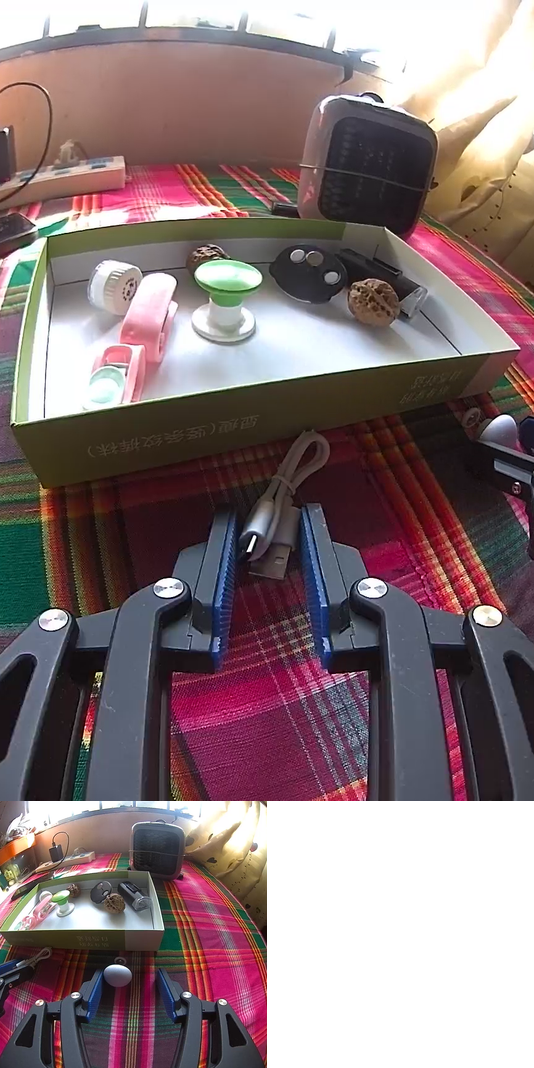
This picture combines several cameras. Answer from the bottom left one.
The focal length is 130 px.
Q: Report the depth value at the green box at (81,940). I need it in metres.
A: Its depth is about 0.126m.
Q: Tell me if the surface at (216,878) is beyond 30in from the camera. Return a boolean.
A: False
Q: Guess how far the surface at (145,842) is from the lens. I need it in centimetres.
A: It's 20.7cm away.
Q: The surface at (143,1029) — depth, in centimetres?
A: Roughly 9.0cm from the viewpoint.
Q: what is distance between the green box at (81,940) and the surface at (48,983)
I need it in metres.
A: It's about 0.065m.
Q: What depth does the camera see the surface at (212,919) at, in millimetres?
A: Close to 184mm.
